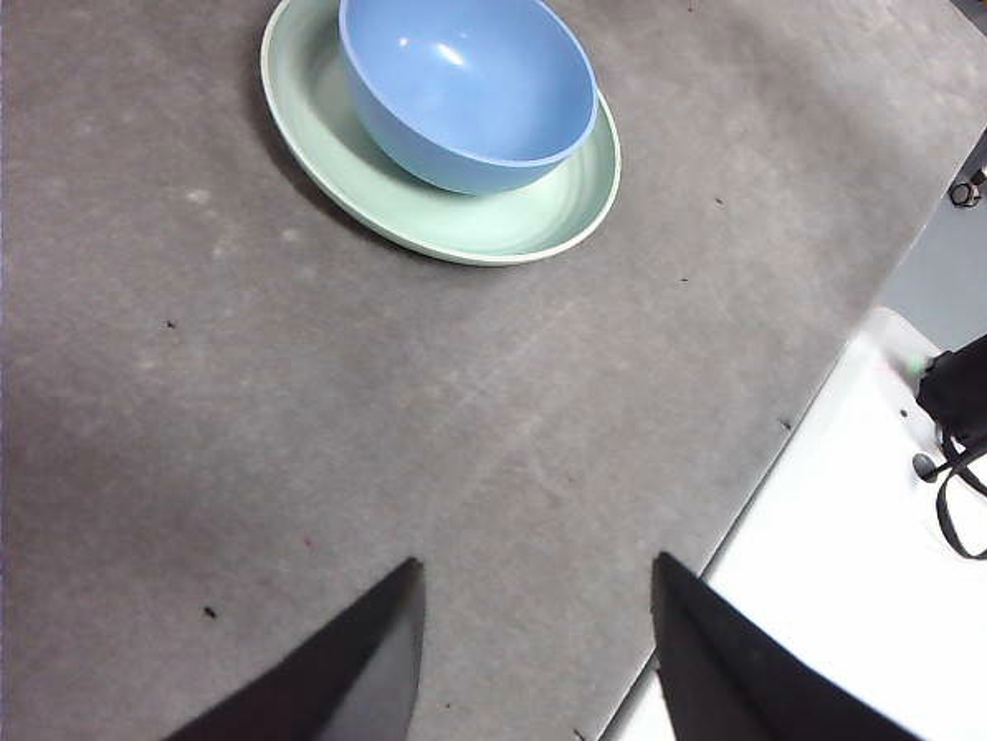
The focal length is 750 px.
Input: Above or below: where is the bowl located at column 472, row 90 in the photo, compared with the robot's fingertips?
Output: above
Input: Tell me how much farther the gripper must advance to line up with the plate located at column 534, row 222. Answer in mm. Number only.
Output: 329
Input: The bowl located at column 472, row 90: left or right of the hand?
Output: left
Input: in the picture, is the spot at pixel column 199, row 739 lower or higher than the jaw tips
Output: lower
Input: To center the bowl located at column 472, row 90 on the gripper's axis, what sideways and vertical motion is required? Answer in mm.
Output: 42 left / 86 up
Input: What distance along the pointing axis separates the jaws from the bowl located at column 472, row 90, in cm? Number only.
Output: 37.3
